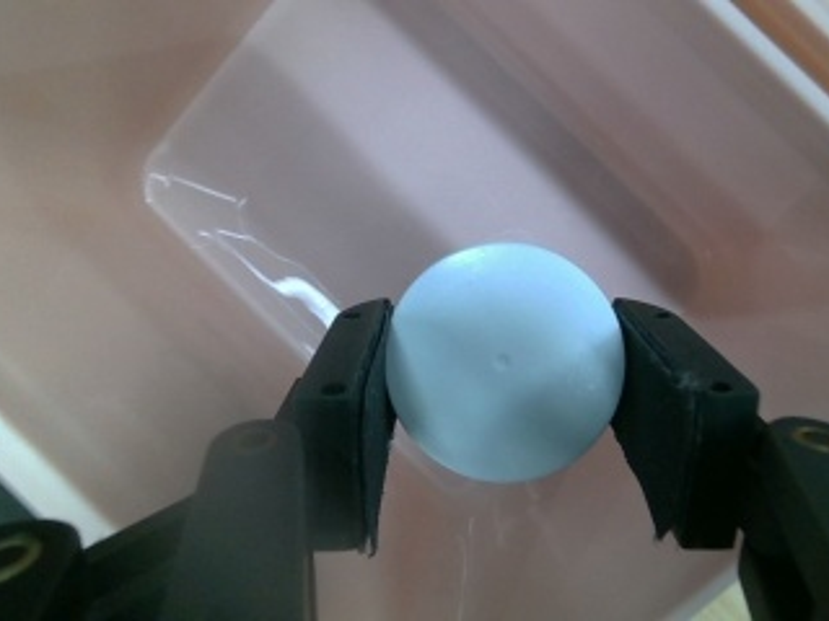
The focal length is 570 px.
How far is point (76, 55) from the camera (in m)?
0.175
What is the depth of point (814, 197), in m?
0.121
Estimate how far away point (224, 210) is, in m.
0.236
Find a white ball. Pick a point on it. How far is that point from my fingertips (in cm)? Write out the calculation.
Where the fingertips would meet: at (496, 342), depth ≈ 11.2 cm
White ball: at (503, 360), depth ≈ 9.0 cm
Ahead = object depth - fingertip depth = 9.0 - 11.2 = -2.2 cm
Right of the fingertips ≈ -0.1 cm
Down from the fingertips ≈ 0.2 cm
Distance = sqrt(ahead^2 + right^2 + down^2) = sqrt((-2.2)^2 + (-0.1)^2 + 0.2^2) = 2.2 cm
